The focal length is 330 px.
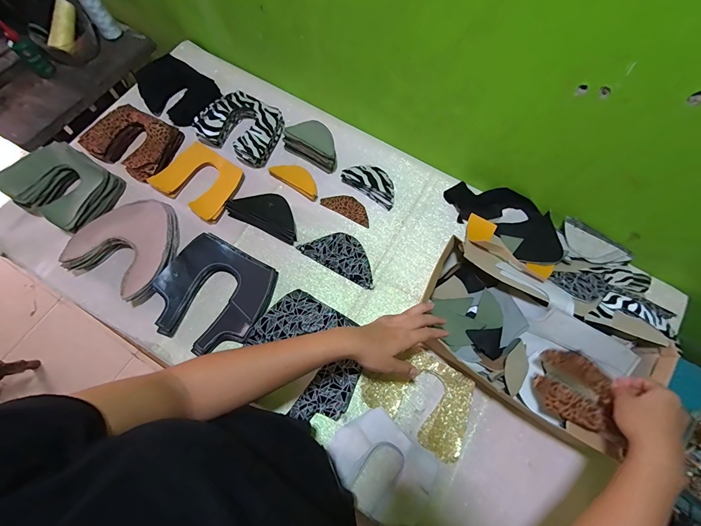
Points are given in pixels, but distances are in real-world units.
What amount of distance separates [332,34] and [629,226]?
61.6cm

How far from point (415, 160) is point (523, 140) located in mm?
222

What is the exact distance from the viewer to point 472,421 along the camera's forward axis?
1.755 feet

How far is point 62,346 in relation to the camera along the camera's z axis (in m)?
1.334

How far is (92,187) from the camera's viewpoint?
0.600 m

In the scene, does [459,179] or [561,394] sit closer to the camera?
[561,394]

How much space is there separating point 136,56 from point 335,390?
3.042 ft

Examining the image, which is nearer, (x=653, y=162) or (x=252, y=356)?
(x=252, y=356)

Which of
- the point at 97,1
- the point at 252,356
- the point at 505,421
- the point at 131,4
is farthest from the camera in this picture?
the point at 131,4

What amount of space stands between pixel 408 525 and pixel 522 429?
0.753ft

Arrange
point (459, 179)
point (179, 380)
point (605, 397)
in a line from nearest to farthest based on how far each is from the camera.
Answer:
point (179, 380) < point (605, 397) < point (459, 179)

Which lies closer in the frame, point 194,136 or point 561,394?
point 561,394

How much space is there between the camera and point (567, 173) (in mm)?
541

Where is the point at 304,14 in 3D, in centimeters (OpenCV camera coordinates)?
(-8.1, -43.8, 57.8)

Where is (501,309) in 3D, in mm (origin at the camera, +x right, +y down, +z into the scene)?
(260, 80, 563)

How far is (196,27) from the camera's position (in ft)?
2.558

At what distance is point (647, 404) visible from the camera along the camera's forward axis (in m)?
0.368

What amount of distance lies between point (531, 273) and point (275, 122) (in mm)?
573

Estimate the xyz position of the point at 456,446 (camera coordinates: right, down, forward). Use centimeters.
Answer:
(16.6, 28.6, 51.0)

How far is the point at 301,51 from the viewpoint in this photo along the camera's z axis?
658 mm

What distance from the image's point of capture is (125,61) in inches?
31.53

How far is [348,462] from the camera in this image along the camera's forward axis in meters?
0.493

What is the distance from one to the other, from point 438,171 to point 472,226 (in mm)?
155
